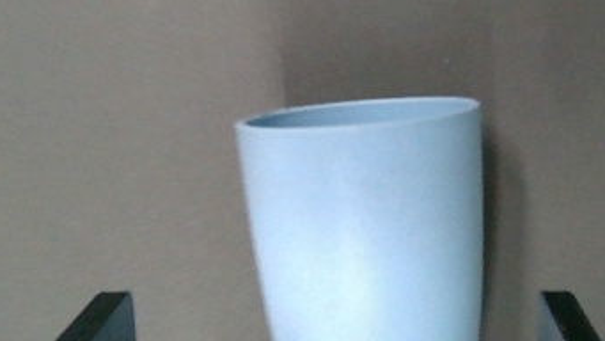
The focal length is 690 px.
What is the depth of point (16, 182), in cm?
26.5
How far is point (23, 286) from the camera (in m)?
0.263
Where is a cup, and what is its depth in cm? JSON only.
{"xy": [361, 187], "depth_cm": 19.1}
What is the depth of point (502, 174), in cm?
25.9
